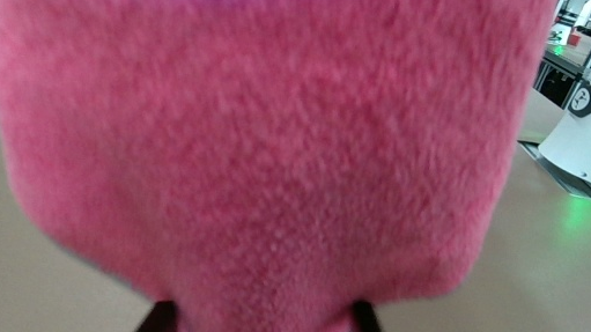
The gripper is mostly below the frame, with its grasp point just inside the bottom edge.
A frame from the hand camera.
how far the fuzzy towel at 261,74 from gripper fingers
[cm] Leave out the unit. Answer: 10.4
